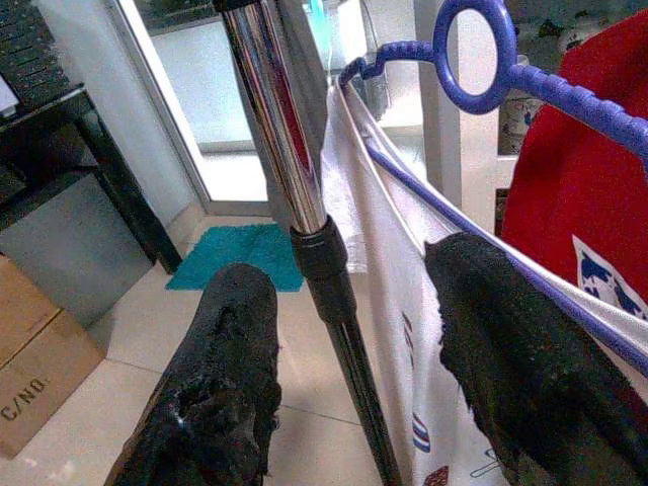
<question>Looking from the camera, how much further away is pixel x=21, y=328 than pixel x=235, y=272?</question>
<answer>About 0.938 meters</answer>
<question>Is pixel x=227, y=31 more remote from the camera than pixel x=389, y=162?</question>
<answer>Nope</answer>
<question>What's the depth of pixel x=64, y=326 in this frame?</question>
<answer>About 1.122 meters</answer>
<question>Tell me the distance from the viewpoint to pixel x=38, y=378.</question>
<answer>About 1.075 meters</answer>
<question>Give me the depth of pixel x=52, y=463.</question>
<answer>About 0.999 meters</answer>
